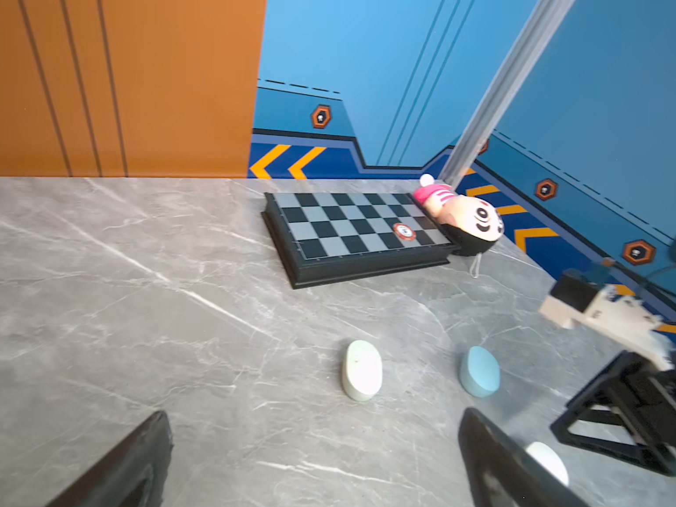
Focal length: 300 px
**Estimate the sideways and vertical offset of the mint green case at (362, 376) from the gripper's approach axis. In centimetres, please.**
5.1 to the right / 15.4 down

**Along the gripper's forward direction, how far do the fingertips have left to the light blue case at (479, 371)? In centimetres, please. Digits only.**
19.7

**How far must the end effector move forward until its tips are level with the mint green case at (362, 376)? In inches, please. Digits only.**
6.3

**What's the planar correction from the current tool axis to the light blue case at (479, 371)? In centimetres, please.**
20.1 to the right / 18.7 down

